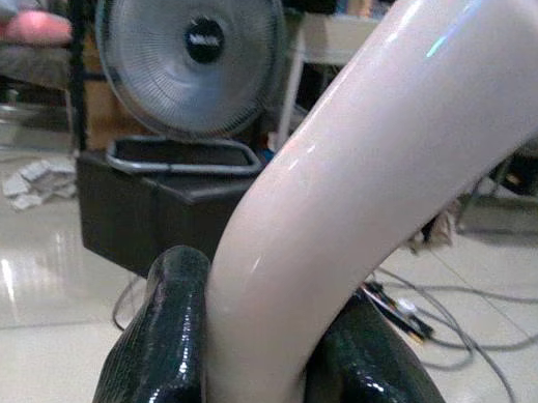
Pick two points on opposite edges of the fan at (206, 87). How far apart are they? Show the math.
True span ≈ 39.2 cm
Edge pixels: (111, 87), (276, 87)
Apparent span = 276 - 111 = 165 px
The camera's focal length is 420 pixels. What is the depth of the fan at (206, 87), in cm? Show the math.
Depth = focal length * true span / apparent span = 420 * 39.2 / 165 = 99.8 cm
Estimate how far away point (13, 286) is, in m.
1.044
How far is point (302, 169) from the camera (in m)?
0.061
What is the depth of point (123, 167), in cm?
98.8
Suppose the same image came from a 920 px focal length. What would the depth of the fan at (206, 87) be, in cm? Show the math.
Depth = focal length * true span / apparent span = 920 * 39.2 / 165 = 218.6 cm
